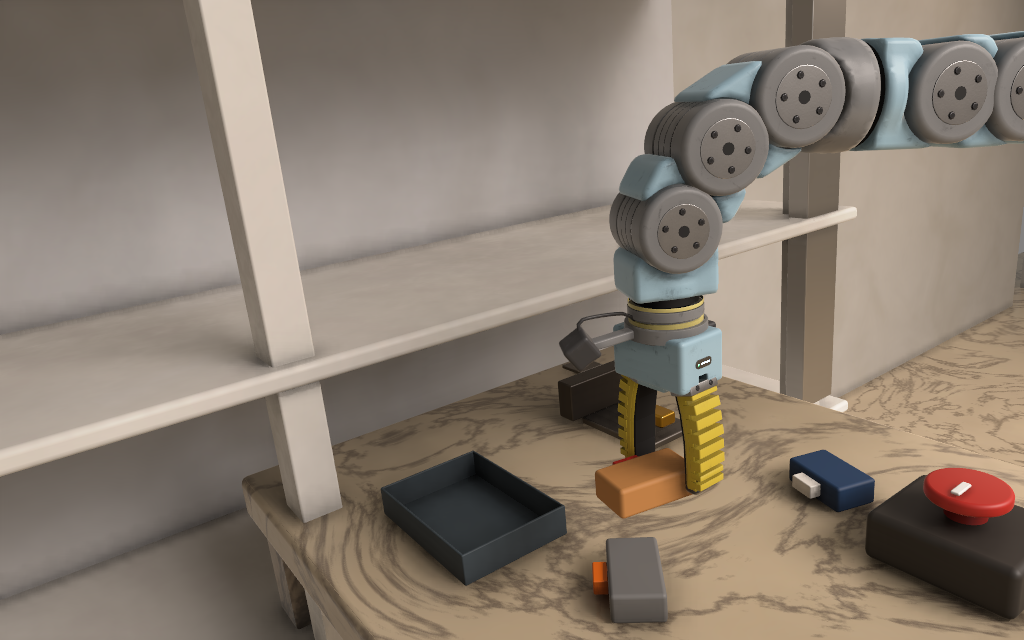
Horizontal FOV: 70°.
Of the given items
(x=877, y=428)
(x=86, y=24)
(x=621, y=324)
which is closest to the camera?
(x=621, y=324)

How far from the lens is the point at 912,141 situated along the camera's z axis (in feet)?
1.891

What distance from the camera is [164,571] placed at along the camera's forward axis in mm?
1141

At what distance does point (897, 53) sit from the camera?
0.554 m

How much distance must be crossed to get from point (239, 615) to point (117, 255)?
56.7 centimetres

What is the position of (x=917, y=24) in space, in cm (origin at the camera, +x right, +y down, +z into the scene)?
(148.9, -108.5, 267.5)

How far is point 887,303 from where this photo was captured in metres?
2.929

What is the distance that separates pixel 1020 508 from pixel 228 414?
44.28 inches

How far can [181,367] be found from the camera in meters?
0.826

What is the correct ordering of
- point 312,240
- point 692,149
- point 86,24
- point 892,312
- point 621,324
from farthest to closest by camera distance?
1. point 892,312
2. point 312,240
3. point 86,24
4. point 621,324
5. point 692,149

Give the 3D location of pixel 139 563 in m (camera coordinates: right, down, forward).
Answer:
(-0.598, 0.391, 1.169)

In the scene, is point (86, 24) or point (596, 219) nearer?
point (86, 24)

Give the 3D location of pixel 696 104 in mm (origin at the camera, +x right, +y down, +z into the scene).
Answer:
(140, -164, 555)

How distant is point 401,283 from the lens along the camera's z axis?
1.122 m

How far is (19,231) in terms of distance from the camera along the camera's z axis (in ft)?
3.402

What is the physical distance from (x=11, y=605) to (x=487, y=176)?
1075 mm

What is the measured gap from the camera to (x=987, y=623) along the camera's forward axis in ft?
1.984

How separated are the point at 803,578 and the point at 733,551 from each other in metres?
0.071

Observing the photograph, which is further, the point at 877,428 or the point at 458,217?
the point at 458,217

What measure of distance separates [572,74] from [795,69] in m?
1.079

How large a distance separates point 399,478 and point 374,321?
8.02 inches

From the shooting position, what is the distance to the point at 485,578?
72.3cm

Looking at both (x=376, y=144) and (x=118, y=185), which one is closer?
(x=118, y=185)
